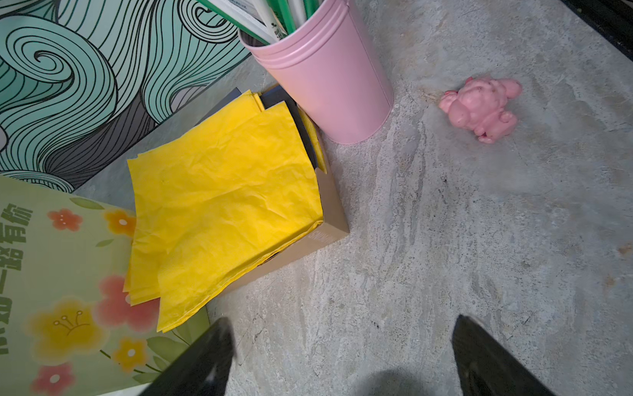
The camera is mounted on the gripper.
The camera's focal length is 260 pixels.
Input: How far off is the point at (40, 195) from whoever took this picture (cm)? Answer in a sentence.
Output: The camera is 30.5 centimeters from the point at (40, 195).
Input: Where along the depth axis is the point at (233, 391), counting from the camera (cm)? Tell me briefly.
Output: Somewhere near 31.7 centimeters.
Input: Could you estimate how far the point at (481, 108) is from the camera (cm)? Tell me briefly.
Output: 22.0 centimeters or so.
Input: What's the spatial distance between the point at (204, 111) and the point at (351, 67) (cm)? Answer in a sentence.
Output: They're about 39.9 centimeters apart.
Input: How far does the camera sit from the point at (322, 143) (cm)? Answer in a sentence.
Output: It's roughly 35.3 centimeters from the lens.
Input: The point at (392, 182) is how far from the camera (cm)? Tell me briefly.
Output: Estimated at 28.5 centimeters.
